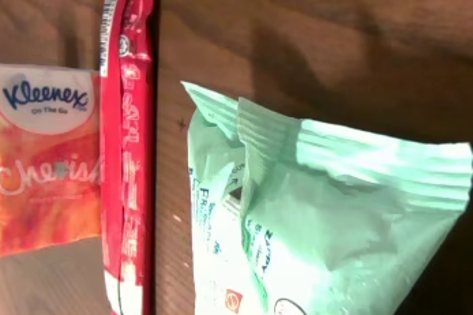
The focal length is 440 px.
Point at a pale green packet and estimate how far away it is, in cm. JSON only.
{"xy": [353, 205], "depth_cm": 7.9}
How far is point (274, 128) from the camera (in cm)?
10.0
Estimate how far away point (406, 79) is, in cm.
9.1
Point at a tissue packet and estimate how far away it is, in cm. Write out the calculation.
Position in the image: (29, 102)
Edge pixels: (29, 66), (31, 249)
Size in the image = √((31 - 29)² + (249 - 66)²) = 183 px
Actual size ≈ 7.2 cm
Distance = focal length × actual size / size in the image = 440 × 7.2 / 183 = 17.3 cm
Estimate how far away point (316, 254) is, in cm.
7.6
